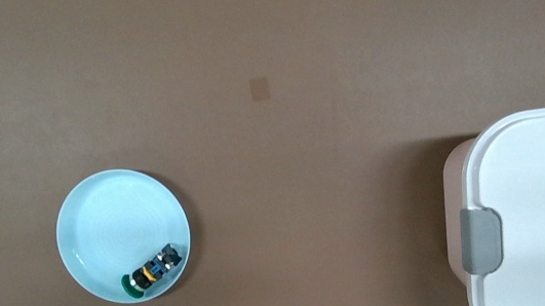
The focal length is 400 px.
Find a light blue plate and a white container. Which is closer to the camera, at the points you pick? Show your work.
Light blue plate: pixel (119, 216), depth ≈ 54.9 cm
White container: pixel (526, 183), depth ≈ 37.4 cm
Depths: 37.4 < 54.9
Answer: white container
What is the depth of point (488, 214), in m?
0.377
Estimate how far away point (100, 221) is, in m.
0.552
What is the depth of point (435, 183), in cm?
52.8
